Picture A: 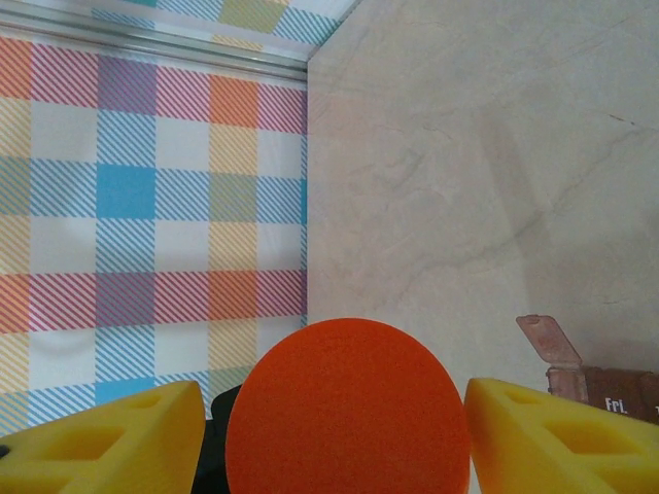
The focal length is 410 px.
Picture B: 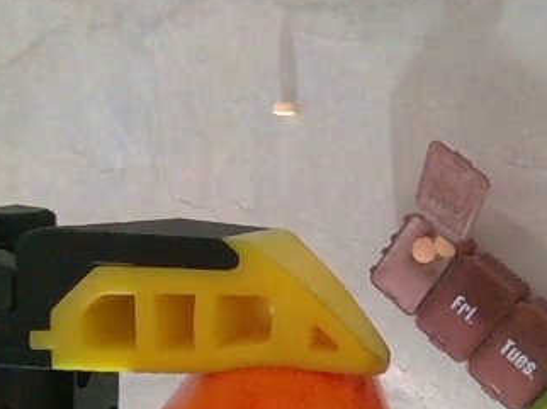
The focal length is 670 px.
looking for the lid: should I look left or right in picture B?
right

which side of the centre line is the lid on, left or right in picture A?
right

